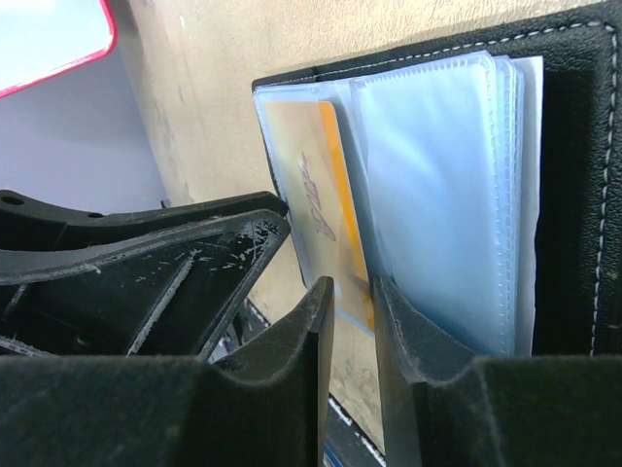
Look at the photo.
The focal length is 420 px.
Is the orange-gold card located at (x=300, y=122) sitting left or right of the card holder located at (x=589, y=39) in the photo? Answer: left
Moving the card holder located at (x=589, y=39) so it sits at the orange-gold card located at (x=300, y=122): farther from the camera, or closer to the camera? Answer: farther
